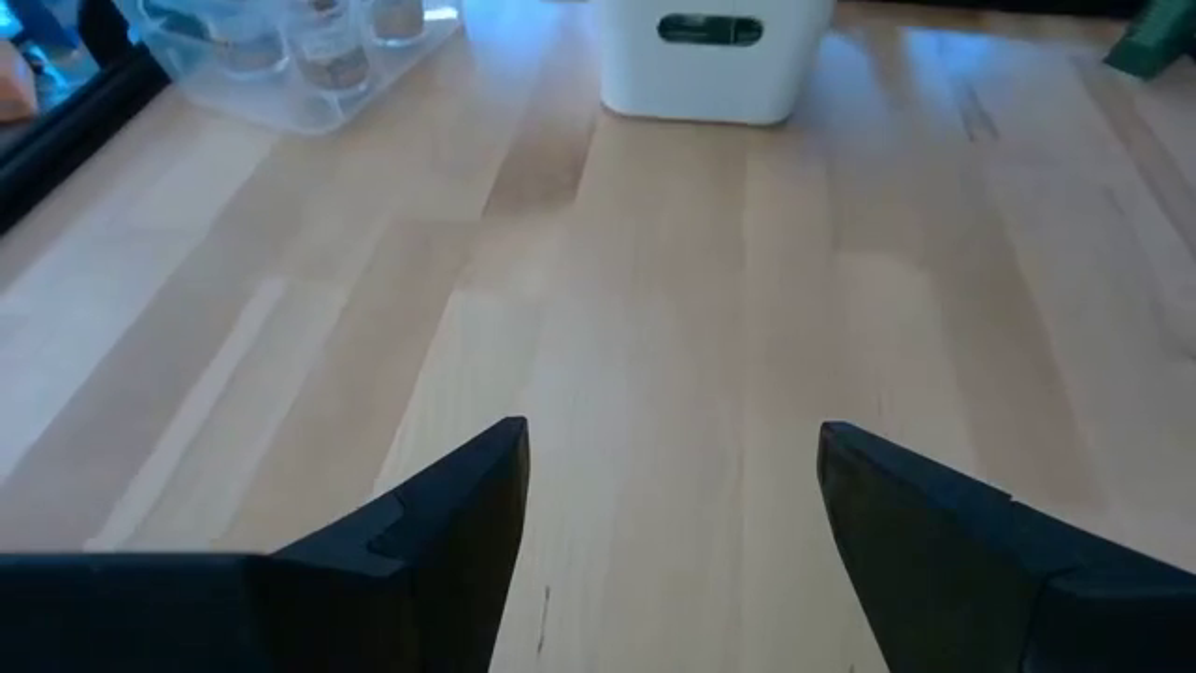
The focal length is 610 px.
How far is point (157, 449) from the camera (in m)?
0.24
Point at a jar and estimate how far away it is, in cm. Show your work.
Location: (329, 57)
Edge pixels: (292, 46), (363, 46)
Size in the image = 363 - 292 = 71 px
Physical size ≈ 4.0 cm
Depth = focal length * physical size / size in the image = 610 * 4.0 / 71 = 34.4 cm
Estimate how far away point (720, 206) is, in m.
0.33
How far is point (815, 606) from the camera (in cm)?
20.8
